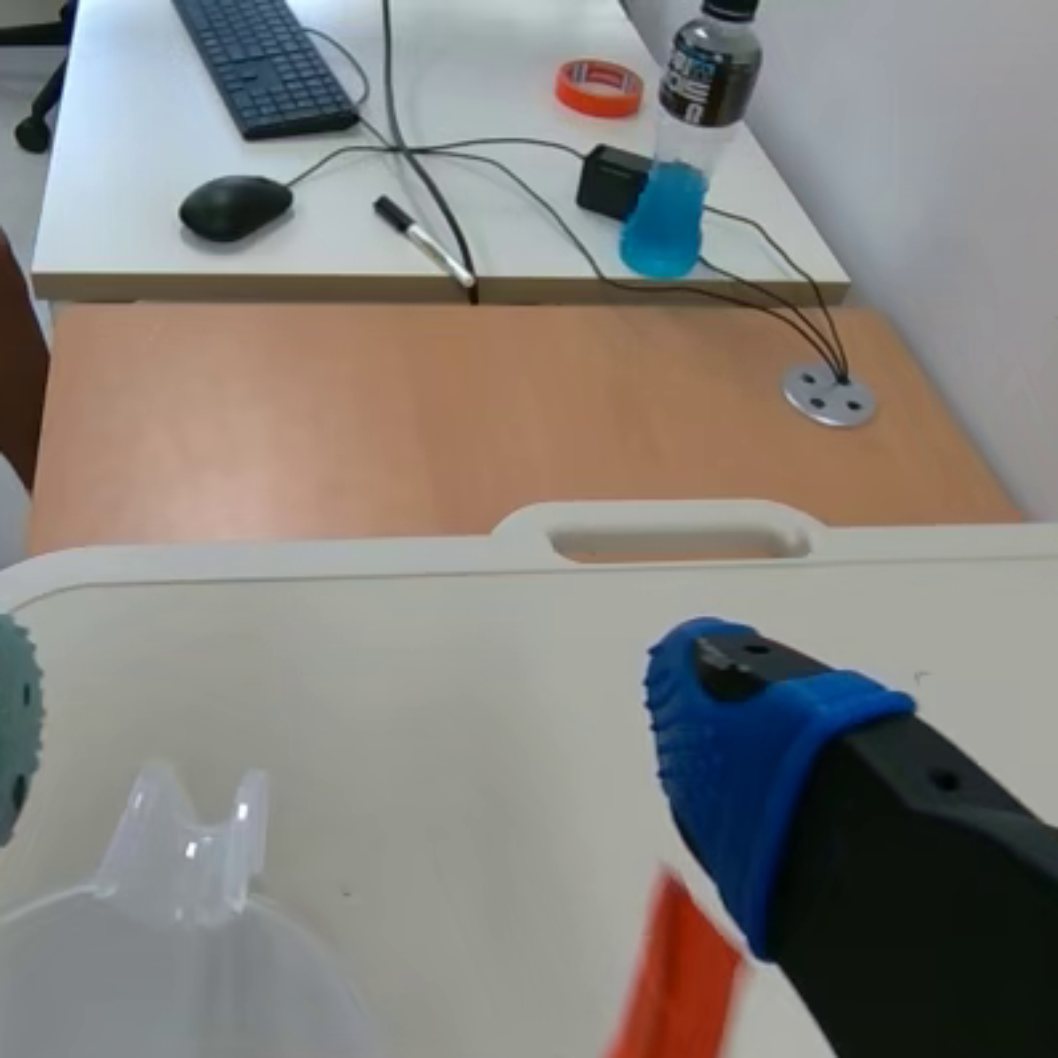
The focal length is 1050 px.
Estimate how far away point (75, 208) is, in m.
0.845
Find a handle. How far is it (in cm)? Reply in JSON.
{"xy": [570, 530], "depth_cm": 39.9}
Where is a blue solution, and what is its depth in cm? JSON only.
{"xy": [665, 227], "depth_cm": 85.0}
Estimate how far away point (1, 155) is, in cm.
209.9
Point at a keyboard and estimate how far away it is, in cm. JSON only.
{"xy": [280, 91], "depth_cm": 96.8}
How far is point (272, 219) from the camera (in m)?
0.854
